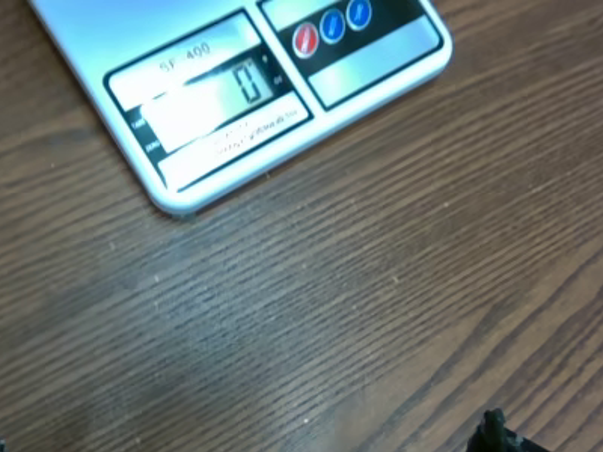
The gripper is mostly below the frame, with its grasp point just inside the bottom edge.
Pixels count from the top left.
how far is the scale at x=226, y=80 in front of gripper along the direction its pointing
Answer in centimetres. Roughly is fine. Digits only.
14
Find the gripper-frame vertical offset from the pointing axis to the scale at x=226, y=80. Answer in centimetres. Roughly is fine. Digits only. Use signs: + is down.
-5
